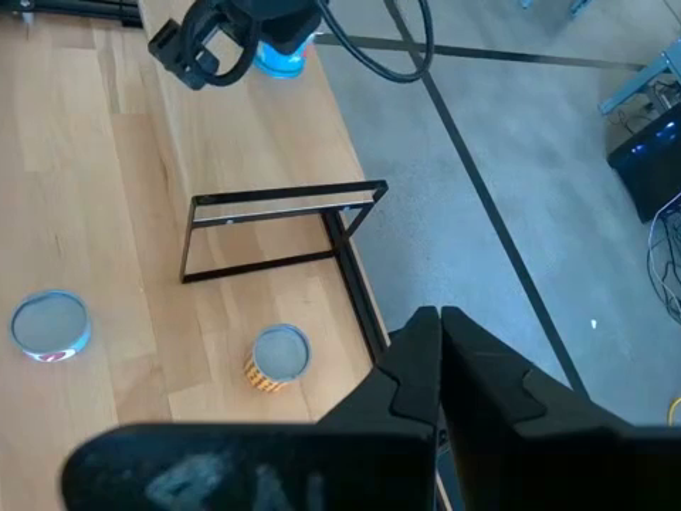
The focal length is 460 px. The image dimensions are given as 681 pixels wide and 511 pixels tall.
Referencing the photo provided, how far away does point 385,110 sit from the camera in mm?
2026

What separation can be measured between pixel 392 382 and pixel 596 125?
3.143 m

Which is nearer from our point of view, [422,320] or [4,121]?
[422,320]

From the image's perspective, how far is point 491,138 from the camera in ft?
7.302

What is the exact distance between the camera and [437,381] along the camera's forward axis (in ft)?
0.226

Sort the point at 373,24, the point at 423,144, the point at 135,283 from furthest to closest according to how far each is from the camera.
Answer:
the point at 373,24, the point at 423,144, the point at 135,283

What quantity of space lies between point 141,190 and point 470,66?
226.0 centimetres

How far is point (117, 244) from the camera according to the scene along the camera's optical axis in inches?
21.72

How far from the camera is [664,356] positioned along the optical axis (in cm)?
204.2

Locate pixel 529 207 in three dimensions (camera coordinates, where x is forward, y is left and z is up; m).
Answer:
(2.119, -0.912, 0.229)

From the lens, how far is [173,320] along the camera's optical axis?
1.767ft

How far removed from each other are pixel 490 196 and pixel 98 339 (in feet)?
6.050

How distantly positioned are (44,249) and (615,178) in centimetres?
279.6

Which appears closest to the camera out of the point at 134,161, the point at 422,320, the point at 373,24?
the point at 422,320

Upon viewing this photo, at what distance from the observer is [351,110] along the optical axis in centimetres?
194.8

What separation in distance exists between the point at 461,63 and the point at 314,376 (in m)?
2.268

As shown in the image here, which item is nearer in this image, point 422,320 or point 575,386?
point 422,320

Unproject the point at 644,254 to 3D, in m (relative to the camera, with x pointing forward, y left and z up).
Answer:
(2.316, -1.648, 0.004)

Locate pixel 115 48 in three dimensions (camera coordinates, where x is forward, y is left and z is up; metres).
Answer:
(0.666, 0.312, 0.289)

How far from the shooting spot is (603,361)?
1891 mm

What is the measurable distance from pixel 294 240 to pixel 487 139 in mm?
1842

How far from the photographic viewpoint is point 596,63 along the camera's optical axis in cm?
299.6

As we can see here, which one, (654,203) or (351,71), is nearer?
(351,71)
